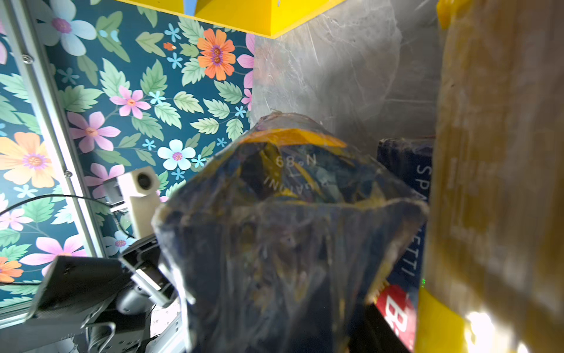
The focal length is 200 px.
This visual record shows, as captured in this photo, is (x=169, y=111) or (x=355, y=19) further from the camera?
(x=169, y=111)

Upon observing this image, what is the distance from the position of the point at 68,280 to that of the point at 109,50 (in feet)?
1.390

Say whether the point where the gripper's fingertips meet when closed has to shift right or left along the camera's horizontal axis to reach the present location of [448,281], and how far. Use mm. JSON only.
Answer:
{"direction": "right", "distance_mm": 74}

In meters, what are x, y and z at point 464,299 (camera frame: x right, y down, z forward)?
(0.076, 0.055, 0.089)

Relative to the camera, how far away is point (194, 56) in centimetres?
48.3

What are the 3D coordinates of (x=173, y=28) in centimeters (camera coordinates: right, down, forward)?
(-27.5, -30.0, 44.4)

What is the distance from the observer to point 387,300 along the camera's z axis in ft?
0.472

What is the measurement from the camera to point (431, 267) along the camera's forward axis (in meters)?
0.103

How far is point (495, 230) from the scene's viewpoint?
0.257 ft

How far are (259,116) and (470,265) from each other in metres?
0.432

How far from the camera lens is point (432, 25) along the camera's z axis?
5.51 inches

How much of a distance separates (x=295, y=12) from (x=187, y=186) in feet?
0.962

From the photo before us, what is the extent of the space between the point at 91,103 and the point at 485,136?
2.112ft

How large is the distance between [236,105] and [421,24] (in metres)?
0.512

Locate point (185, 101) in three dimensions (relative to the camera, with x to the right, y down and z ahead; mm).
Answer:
(-288, -168, 515)

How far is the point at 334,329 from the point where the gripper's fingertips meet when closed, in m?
0.039

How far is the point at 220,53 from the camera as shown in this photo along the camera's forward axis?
50.5 centimetres

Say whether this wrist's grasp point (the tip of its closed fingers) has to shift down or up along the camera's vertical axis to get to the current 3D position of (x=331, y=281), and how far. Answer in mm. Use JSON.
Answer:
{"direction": "up", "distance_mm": 20}

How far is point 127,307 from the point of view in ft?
0.796

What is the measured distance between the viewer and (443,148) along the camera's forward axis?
96 mm

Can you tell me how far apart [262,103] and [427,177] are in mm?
375

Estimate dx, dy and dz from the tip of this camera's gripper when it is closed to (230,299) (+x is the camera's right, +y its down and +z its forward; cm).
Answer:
(-1.7, -1.8, -4.1)

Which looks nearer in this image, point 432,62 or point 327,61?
point 432,62

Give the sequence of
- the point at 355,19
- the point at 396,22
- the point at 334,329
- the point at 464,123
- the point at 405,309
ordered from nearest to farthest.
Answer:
the point at 334,329 < the point at 464,123 < the point at 405,309 < the point at 396,22 < the point at 355,19

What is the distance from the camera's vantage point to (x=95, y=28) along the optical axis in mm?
387

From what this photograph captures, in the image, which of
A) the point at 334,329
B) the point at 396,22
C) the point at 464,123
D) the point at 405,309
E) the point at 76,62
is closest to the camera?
the point at 334,329

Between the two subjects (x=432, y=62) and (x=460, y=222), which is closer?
(x=460, y=222)
